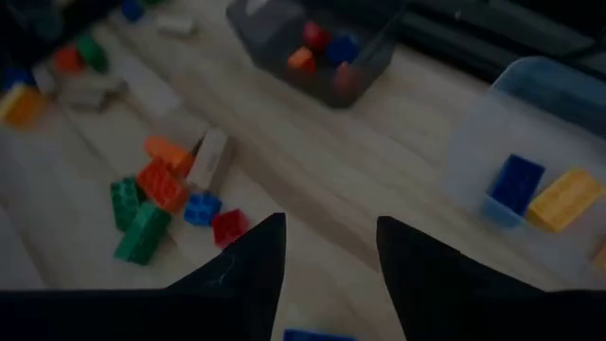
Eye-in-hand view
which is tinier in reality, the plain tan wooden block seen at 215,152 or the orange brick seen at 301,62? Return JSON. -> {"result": "orange brick"}
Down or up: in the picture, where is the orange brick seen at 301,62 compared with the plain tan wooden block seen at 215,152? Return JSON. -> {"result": "up"}
